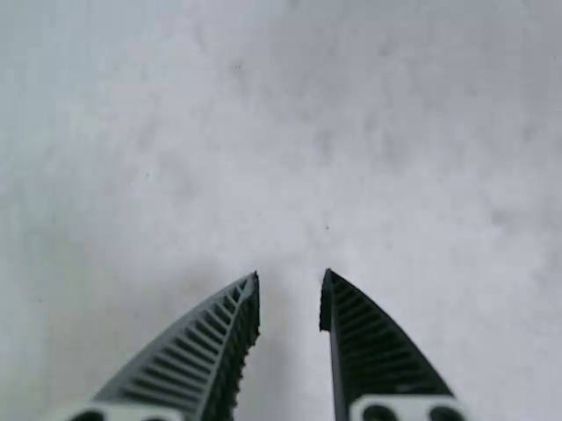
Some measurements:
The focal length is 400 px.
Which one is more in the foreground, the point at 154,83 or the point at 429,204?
The point at 429,204.

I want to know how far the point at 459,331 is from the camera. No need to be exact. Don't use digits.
Fourteen centimetres.

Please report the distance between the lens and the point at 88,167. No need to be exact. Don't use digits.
Seventeen centimetres.

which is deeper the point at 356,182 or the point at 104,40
The point at 104,40.

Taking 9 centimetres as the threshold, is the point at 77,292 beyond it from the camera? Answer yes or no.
Yes.

